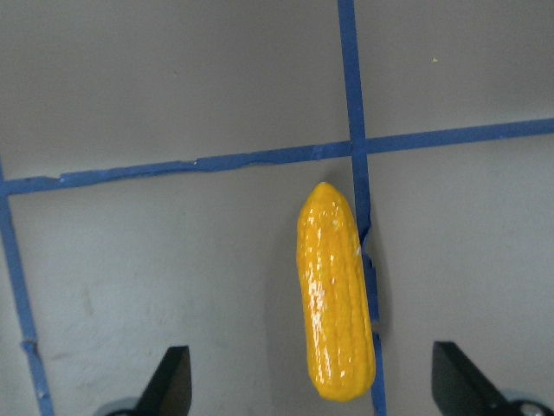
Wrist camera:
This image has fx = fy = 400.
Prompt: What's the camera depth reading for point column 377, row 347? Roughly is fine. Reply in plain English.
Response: Approximately 279mm.

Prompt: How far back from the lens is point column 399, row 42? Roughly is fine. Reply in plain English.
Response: Approximately 248mm.

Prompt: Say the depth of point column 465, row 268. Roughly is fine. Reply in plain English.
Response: Depth: 273mm.

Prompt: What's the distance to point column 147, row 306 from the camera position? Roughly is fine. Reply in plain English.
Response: 273mm or so.

